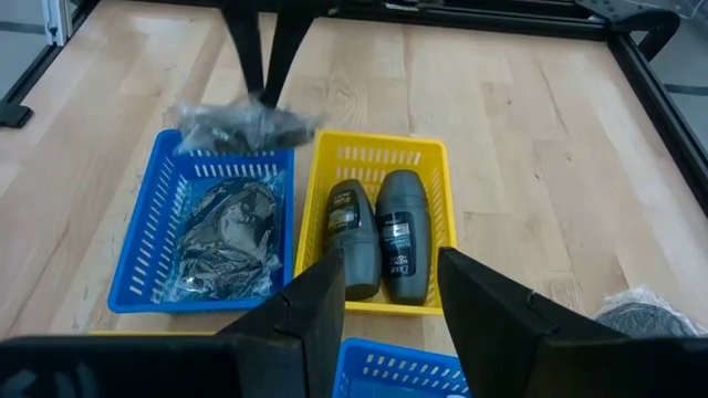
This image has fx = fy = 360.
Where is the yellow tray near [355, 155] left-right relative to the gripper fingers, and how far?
From here, 1.2 cm to the left.
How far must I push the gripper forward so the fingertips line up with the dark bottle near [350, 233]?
15.3 cm.
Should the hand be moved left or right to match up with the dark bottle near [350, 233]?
Left, no doubt.
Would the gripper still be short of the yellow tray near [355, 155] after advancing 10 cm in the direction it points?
yes
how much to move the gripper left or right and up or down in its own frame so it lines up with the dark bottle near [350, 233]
Move the gripper 1.6 cm to the left and 6.4 cm down.
